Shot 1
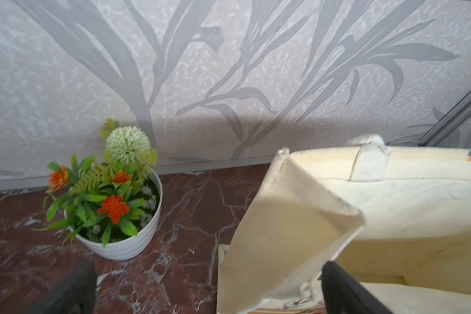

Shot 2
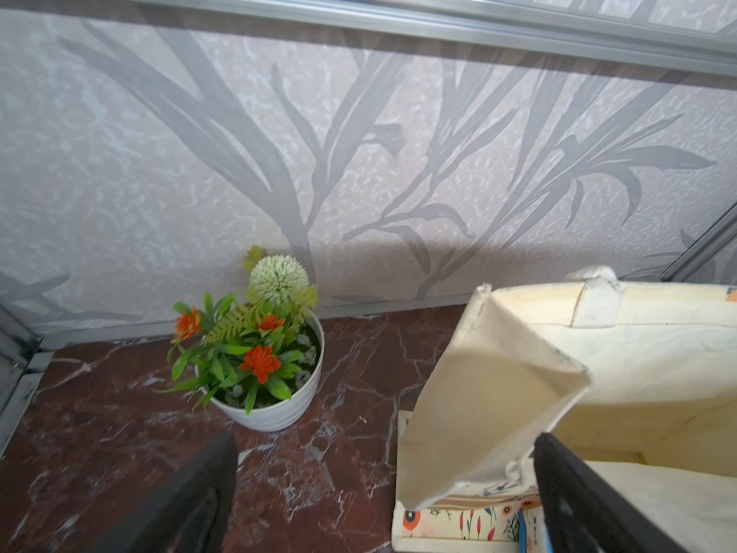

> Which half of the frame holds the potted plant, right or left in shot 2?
left
